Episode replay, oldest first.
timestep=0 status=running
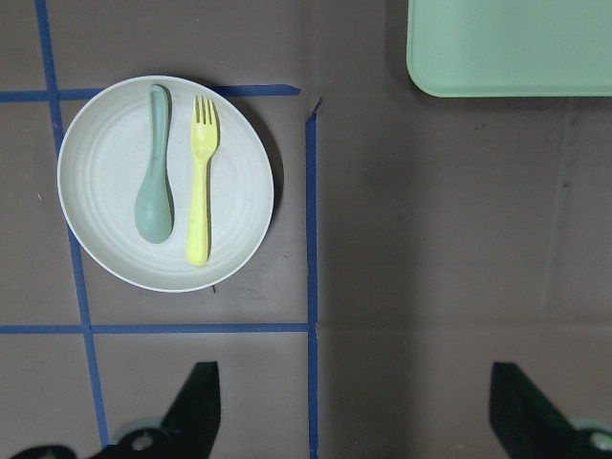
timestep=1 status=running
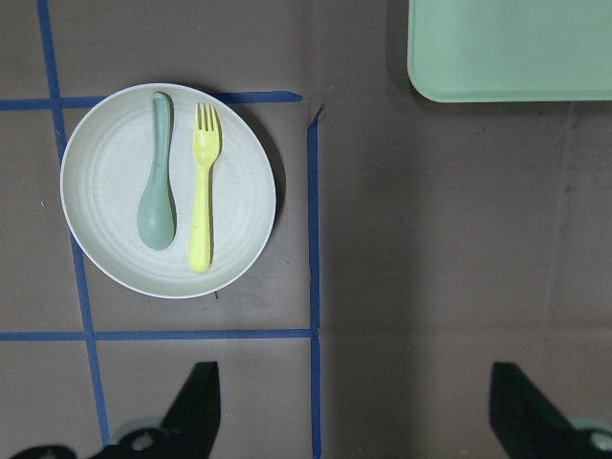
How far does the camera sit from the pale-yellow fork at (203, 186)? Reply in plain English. The pale-yellow fork at (203, 186) sits 428 mm from the camera.
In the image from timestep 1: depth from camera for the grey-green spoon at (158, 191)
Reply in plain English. The grey-green spoon at (158, 191) lies at roughly 431 mm from the camera.
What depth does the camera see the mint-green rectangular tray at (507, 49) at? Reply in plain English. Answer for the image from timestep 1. In camera coordinates, the mint-green rectangular tray at (507, 49) has a depth of 403 mm.
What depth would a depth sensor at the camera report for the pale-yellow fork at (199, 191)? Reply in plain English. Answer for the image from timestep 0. From where the picture was taken, the pale-yellow fork at (199, 191) is about 430 mm away.
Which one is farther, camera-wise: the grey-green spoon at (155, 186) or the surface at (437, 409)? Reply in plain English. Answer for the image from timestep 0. Of the two, the grey-green spoon at (155, 186) and the surface at (437, 409), the farther is the surface at (437, 409).
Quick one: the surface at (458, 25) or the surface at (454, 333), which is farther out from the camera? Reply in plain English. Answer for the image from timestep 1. Looking at the surface at (454, 333) and the surface at (458, 25), the one further back is the surface at (454, 333).
